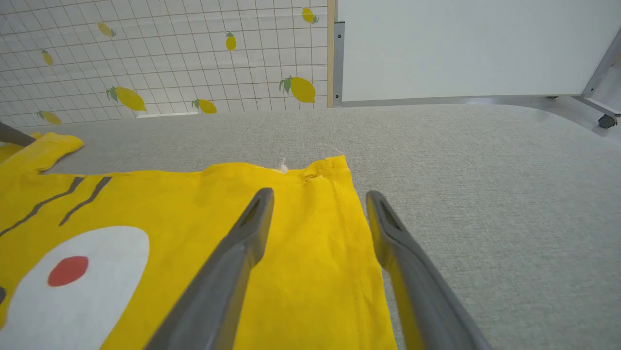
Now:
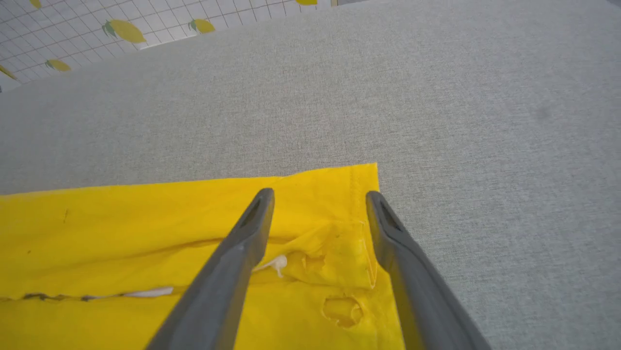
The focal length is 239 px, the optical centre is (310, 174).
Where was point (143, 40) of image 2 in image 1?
[144, 108]
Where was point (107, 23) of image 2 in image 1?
[113, 89]
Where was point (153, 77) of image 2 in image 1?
[131, 149]
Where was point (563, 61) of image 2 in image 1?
[574, 187]
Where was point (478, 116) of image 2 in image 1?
[504, 246]
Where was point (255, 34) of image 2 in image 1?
[253, 122]
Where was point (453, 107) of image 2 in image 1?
[473, 231]
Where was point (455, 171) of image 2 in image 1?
[493, 325]
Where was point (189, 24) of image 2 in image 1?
[193, 102]
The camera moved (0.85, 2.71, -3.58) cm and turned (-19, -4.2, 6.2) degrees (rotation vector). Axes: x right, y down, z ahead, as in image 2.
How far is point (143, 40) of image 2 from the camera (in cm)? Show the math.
Same point in image 1: (144, 108)
Lens distortion: small
Without the rotation = (144, 108) rotated by (19, 4.2, -6.2) degrees = (136, 38)
Shift in x = 136 - 143 = -7 px, too small to triangulate
Estimated depth ~ 79.7 cm
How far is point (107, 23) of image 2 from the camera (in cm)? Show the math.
Same point in image 1: (113, 89)
Lens distortion: too large to triangulate
Estimated depth ~ 74.1 cm
